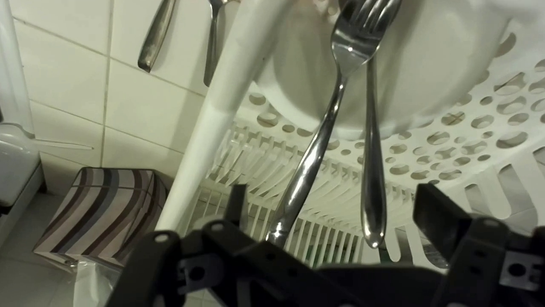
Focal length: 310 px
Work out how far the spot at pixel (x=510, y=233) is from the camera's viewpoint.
Looks like 0.112 m.

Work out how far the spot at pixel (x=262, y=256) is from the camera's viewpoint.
Looks like 0.091 m.

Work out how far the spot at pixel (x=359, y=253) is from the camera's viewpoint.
Looks like 0.505 m.

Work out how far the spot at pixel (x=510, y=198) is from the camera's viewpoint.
Looks like 0.344 m.

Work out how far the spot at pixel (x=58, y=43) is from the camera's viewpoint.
Looks like 0.300 m.

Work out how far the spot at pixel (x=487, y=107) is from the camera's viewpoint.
Looks like 0.290 m.

